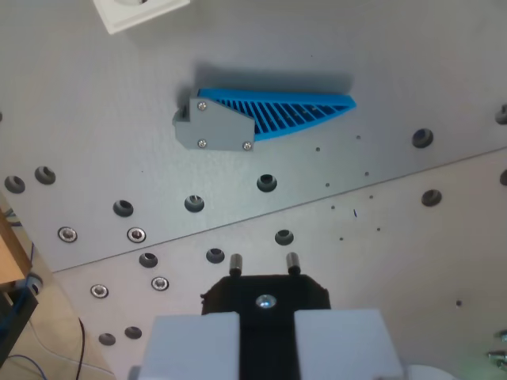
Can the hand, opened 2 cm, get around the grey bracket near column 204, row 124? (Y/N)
N

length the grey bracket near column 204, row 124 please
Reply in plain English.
Maybe 6.2 cm.

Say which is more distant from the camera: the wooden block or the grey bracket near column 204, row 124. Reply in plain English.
I'd go with the wooden block.

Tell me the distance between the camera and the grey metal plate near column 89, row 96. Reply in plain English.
I'd say 40.1 cm.

